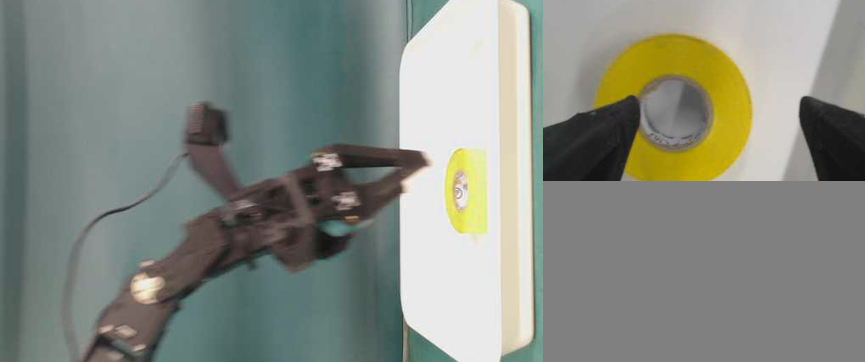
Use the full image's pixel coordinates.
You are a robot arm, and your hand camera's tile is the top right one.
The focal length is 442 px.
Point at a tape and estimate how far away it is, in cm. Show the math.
Position in the image: (725, 114)
Edge pixels: (644, 38), (711, 180)
Apparent span = √((711 − 644)² + (180 − 38)²) = 157 px
Actual span ≈ 7.4 cm
Depth = focal length × actual span ÷ apparent span = 442 × 7.4 ÷ 157 = 20.8 cm
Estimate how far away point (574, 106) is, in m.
0.229
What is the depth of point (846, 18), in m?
0.225
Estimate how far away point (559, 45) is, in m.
0.224
